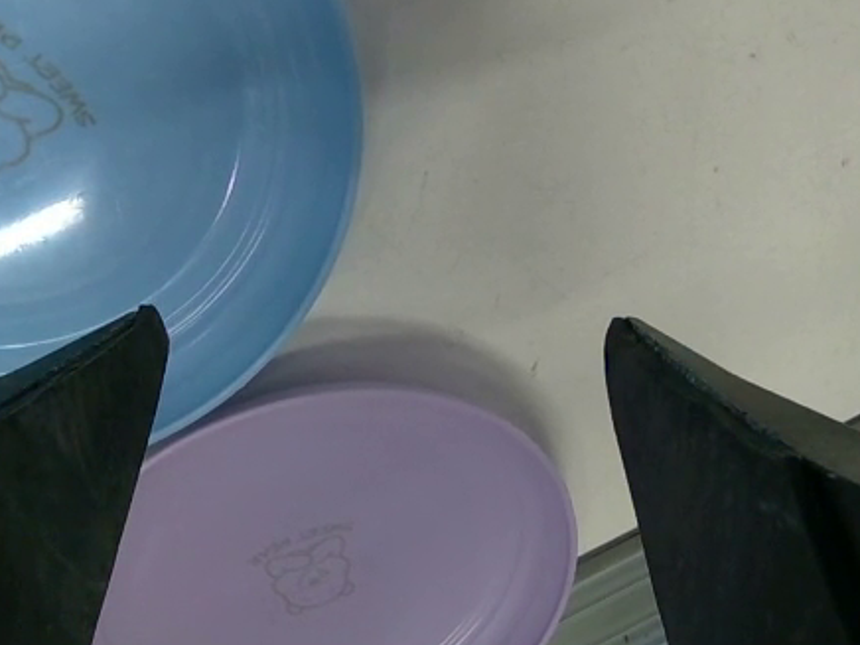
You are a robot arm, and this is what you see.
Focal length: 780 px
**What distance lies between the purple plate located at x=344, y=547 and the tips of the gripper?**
It's 0.182 m.

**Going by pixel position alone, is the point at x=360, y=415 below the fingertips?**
Yes.

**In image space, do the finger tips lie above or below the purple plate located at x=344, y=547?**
In the image, the finger tips are above the purple plate located at x=344, y=547.

